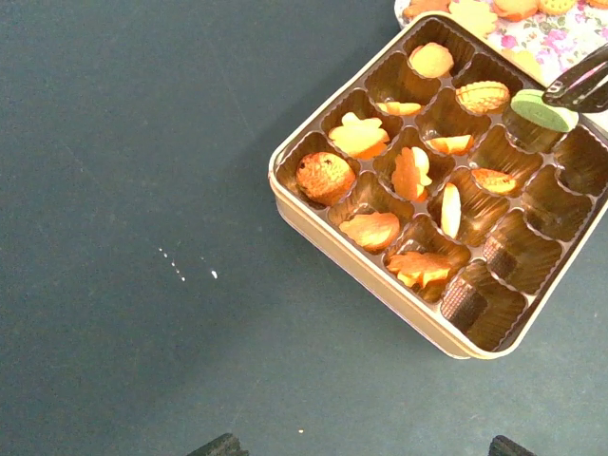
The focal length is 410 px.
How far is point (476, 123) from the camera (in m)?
0.283
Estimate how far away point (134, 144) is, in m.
0.301
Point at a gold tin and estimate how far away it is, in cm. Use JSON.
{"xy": [525, 227], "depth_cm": 26.5}
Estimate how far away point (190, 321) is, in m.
0.269
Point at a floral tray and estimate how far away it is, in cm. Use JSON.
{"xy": [559, 38], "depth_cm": 36.6}
